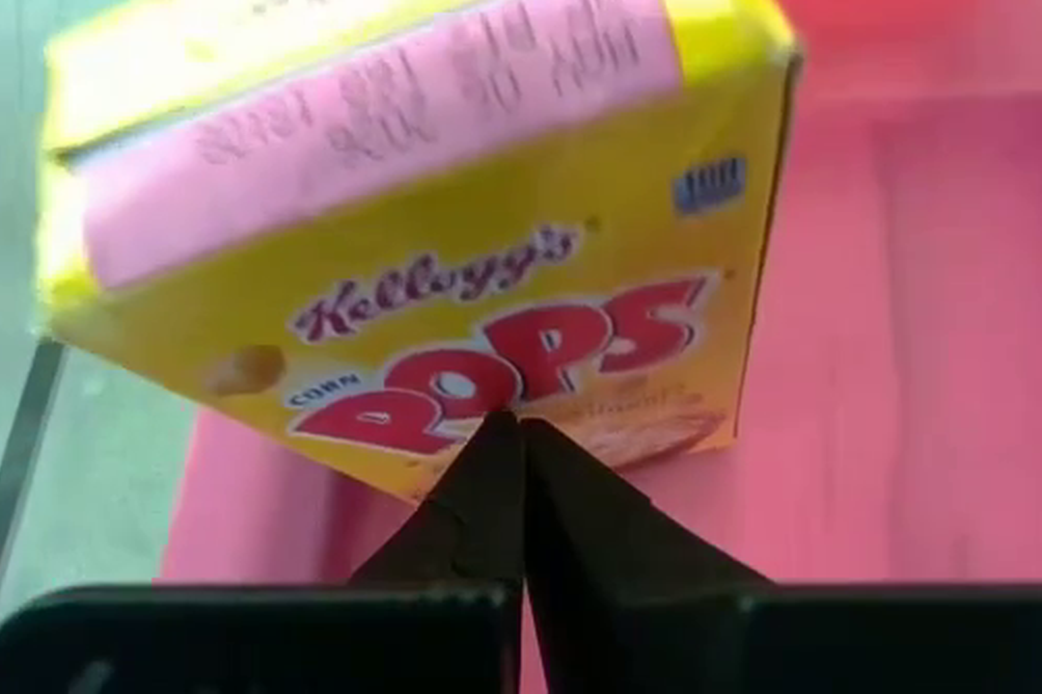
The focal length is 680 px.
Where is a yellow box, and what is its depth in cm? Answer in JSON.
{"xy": [412, 154], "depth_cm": 5.6}
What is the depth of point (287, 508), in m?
0.16
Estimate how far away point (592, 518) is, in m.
0.07
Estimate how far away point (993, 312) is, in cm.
15.0
